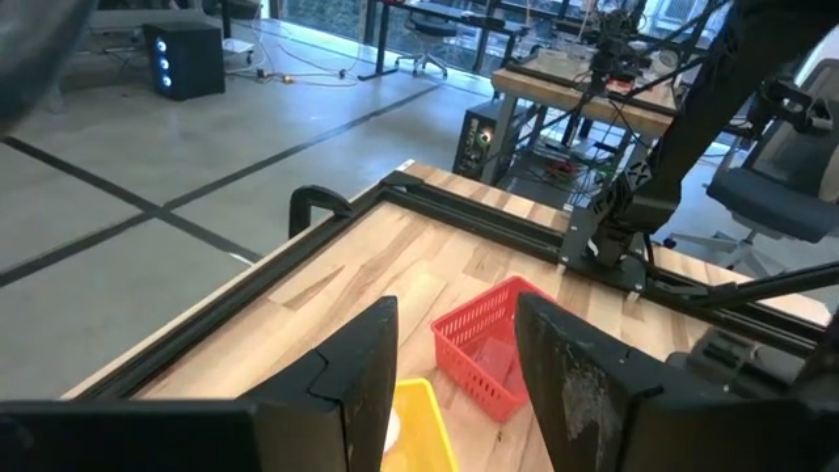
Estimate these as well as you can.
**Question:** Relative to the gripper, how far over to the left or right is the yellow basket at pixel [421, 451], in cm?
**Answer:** Estimate: 1.1 cm to the left.

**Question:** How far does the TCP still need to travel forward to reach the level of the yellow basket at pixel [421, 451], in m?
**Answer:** 0.170 m ahead.

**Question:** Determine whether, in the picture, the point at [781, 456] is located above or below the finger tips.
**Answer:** The point at [781, 456] appears below the finger tips in the picture.

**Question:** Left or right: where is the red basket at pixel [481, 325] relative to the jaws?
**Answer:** Right for the red basket at pixel [481, 325].

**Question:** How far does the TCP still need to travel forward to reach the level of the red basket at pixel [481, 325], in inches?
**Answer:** Roughly 13.1 in.

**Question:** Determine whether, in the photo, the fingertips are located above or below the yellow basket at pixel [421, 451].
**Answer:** In the photo, the fingertips are above the yellow basket at pixel [421, 451].

